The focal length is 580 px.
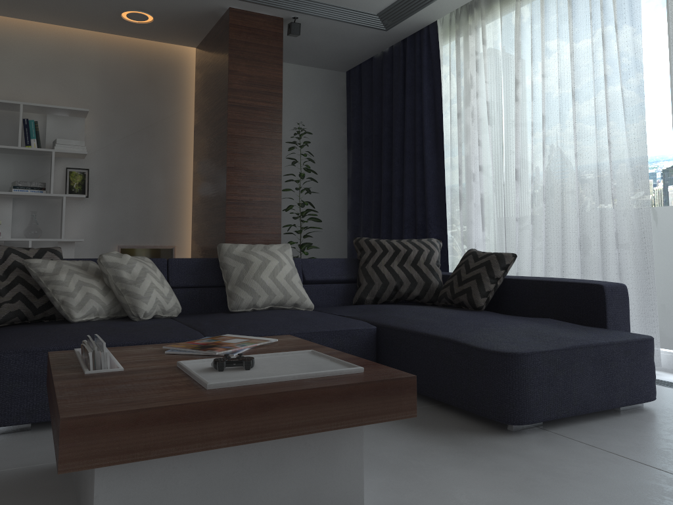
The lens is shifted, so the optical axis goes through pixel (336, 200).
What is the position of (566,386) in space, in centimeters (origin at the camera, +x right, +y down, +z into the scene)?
(85, 69, 216)

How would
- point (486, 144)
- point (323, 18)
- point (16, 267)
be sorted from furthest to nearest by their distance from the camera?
point (323, 18) > point (486, 144) > point (16, 267)

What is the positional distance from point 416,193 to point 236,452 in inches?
151

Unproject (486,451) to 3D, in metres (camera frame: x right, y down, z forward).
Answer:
(0.49, 0.82, 1.89)

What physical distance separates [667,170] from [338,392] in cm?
270

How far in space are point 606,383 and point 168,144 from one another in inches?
168

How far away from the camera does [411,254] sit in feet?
12.1

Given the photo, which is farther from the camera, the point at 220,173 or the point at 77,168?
the point at 77,168

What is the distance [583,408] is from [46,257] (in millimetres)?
2506

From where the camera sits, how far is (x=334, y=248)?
19.6 feet

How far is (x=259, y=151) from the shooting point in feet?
15.0

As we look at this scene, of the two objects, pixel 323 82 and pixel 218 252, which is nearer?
pixel 218 252

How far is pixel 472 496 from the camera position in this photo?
1.55 metres

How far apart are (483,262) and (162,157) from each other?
3.29 m

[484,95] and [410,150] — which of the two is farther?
[410,150]

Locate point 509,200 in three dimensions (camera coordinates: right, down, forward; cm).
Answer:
(123, 0, 414)

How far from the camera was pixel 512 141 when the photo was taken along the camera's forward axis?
414 centimetres

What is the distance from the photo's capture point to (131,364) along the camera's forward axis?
5.17 ft

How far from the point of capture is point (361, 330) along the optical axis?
8.93 ft

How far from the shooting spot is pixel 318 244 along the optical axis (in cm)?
590

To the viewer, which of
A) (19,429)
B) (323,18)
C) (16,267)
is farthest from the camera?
(323,18)

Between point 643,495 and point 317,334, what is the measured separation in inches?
55.5

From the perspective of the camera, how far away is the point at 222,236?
14.6 feet
